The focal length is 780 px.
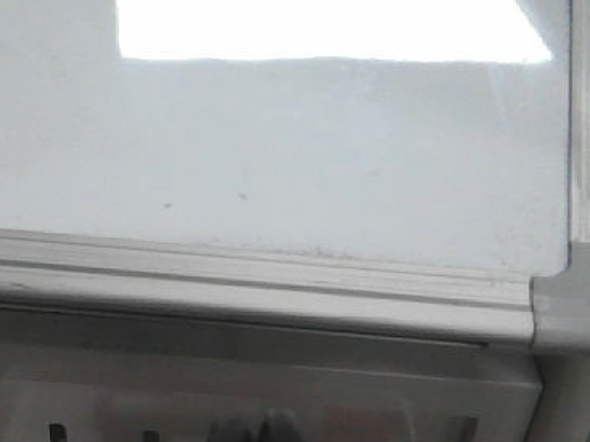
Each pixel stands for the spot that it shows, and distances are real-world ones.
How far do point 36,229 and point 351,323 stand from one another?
0.095 meters

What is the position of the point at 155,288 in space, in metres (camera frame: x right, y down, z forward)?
(-0.040, 0.019, 0.223)

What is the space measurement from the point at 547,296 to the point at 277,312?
0.251 ft

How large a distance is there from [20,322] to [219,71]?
0.114m

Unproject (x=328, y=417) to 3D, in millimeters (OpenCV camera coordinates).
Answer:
(14, 79, 314)

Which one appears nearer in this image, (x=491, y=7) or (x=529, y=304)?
(x=529, y=304)

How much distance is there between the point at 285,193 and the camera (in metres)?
0.234

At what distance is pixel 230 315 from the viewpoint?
0.223 m

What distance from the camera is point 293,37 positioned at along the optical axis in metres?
0.247

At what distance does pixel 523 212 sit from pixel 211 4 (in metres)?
0.114

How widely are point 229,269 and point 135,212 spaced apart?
0.107 feet

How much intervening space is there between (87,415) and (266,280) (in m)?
0.144

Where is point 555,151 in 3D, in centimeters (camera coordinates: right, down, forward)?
(7.7, -2.0, 23.9)

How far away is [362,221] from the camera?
23.2cm

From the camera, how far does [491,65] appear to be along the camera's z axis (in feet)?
0.806

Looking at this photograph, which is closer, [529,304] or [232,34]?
[529,304]

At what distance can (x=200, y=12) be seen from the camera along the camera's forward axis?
0.812 feet

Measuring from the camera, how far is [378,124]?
241mm

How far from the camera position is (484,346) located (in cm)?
22.9

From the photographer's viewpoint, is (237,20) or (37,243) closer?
(37,243)

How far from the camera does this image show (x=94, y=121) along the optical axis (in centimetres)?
23.7
